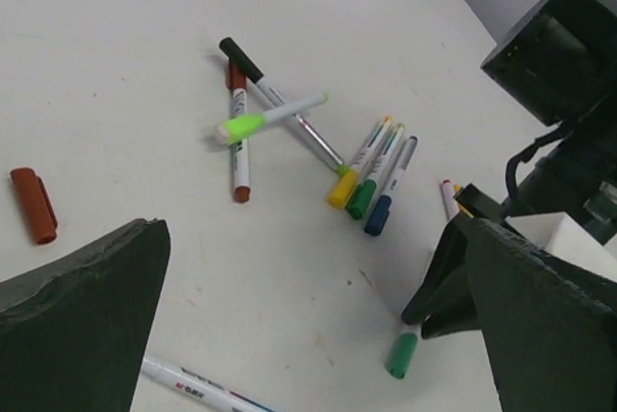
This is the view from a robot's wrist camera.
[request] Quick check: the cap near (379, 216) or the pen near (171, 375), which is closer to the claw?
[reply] The closer one is the pen.
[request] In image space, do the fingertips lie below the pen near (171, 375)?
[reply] No.
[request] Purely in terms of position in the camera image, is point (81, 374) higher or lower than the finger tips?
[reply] Point (81, 374) is lower in the camera image.
